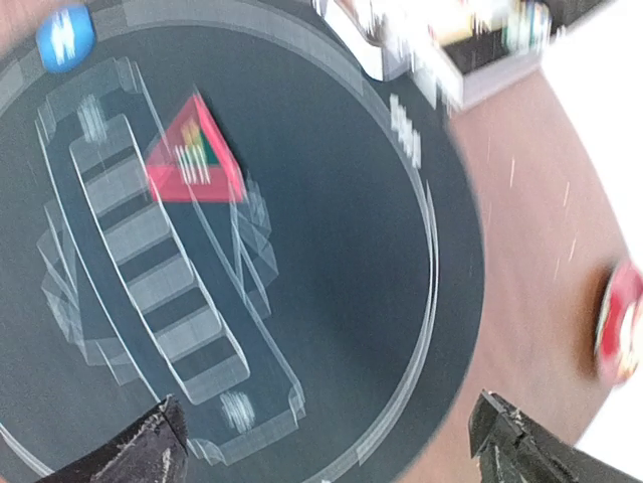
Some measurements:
Does the spot at pixel column 589, row 395 appear deeper in the image than the spot at pixel column 296, row 13? Yes or no?
yes
Tell me how far into the scene the spot at pixel column 368, row 289 sits, measured from the camera. [inches] Digits only.
8.9
So how far away from us is the spot at pixel column 405, row 354 in this picture? [inches] Digits only.
9.0
How far is the spot at pixel column 589, row 395 from the spot at pixel column 404, row 21? [inches] Digits only.
17.1
Camera distance of the spot at pixel column 542, row 313? [inches] Digits only.
10.6
